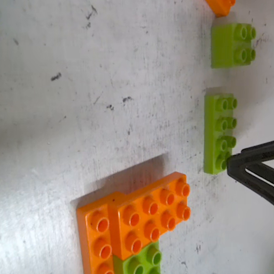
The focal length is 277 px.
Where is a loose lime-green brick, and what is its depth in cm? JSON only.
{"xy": [218, 131], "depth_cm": 23.1}
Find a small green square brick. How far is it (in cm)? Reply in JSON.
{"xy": [234, 44], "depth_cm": 21.6}
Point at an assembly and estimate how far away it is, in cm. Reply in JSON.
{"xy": [130, 265], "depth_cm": 16.4}
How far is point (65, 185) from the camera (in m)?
0.152
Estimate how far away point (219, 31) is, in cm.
22.1
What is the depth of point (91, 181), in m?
0.164
